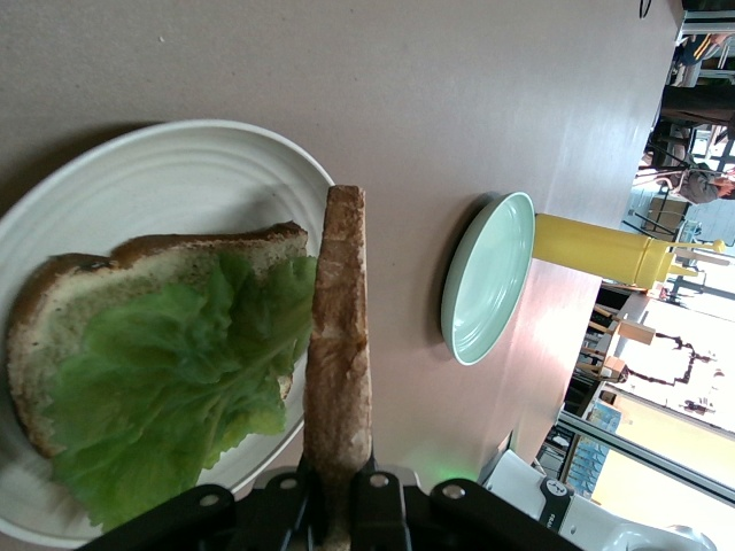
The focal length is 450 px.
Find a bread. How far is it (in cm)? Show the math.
Position in the image: (338, 398)
Edges: (307, 367), (369, 367)
Size in pixels = 369 − 307 = 62 px
Real size ≈ 1.7 cm
Depth = focal length × real size ÷ size in pixels = 450 × 1.7 ÷ 62 = 12.3 cm
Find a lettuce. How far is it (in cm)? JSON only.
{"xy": [172, 378], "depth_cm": 18.7}
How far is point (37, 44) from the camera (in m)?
0.145
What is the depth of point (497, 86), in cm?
41.2
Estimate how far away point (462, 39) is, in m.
0.341
